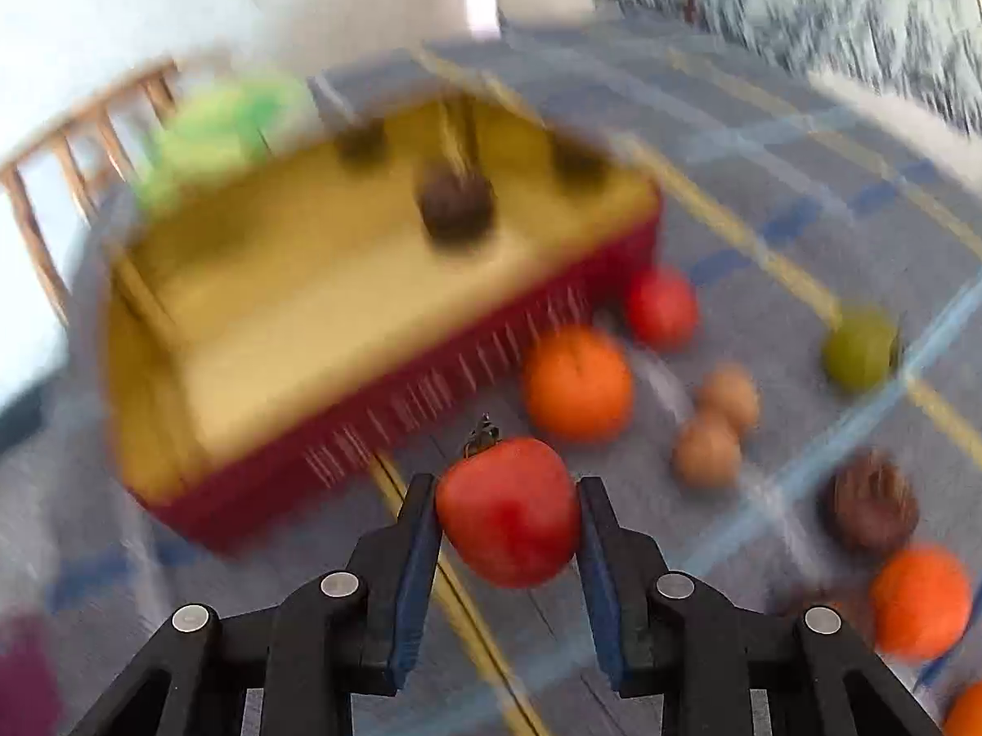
### Counting items across the picture from one side, which side, right or left, should you count from for the green fruit at (x=860, y=347) to be counted before the red fruit at (x=508, y=524)?
Right

### Which way should I push the red fruit at (x=508, y=524) to get it closer to the green fruit at (x=860, y=347): left or right, from the camera's view?
Right

### If the arm drove the camera straight at either of the red fruit at (x=508, y=524) or the green fruit at (x=860, y=347) at the same speed, which would leave more time to stop before impact?
The green fruit

### Viewing this photo on a small screen that starts at the top and scrolls down, which of the green fruit at (x=860, y=347) or the red fruit at (x=508, y=524) comes into view last?
The red fruit

### If the camera fired its flash, would the green fruit at (x=860, y=347) catch less of that light than the red fruit at (x=508, y=524)?
Yes

